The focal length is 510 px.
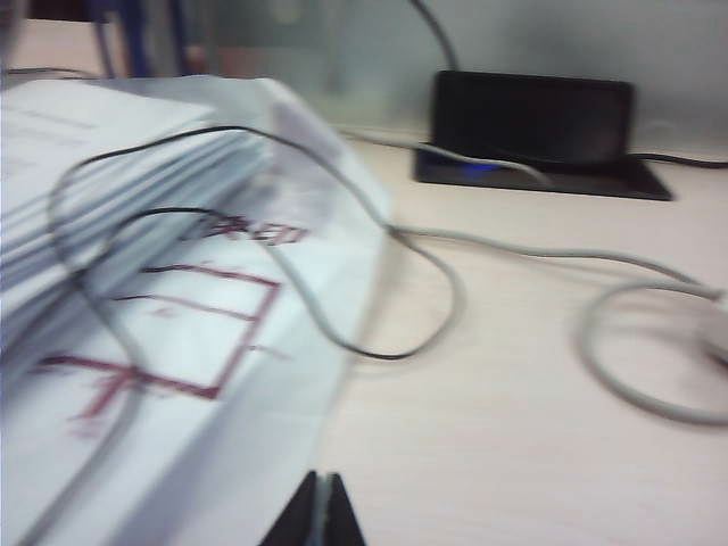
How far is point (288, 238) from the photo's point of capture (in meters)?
0.371

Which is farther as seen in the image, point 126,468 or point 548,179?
point 548,179

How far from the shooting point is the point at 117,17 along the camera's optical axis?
20.54 inches

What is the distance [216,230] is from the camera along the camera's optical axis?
375mm

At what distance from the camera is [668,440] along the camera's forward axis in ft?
0.898

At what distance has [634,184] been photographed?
54.7cm

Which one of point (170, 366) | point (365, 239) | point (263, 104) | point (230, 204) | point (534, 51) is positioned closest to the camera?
point (170, 366)

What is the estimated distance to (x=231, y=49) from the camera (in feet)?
2.067

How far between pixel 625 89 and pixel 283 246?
18.00 inches

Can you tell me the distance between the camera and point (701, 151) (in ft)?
2.080

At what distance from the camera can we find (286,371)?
0.283 meters

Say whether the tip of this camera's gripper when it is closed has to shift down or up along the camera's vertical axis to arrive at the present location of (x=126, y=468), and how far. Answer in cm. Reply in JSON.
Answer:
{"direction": "down", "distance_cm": 4.5}

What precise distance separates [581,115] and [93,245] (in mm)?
522

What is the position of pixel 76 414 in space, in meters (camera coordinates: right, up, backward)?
(-0.137, -0.065, -0.239)

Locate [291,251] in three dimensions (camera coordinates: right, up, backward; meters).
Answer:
(-0.057, 0.015, -0.356)

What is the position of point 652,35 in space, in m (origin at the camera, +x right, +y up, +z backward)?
(0.308, 0.264, -0.572)

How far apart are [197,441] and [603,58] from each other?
0.589 meters

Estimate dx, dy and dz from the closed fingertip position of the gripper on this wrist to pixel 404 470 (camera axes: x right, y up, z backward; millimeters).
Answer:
(24, -58, -158)

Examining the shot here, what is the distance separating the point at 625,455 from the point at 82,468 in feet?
0.840

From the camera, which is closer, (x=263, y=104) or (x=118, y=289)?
(x=118, y=289)

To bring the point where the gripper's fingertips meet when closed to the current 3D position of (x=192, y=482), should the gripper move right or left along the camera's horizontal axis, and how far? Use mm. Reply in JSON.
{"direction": "left", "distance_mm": 71}

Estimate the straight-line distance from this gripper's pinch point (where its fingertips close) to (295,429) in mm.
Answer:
177

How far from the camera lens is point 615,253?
1.360ft

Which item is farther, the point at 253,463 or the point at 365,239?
the point at 365,239

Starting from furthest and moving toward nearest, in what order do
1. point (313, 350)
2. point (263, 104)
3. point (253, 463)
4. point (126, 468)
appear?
point (263, 104) > point (313, 350) > point (253, 463) > point (126, 468)

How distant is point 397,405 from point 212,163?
0.717 feet

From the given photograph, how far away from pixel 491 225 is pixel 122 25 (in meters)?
0.420
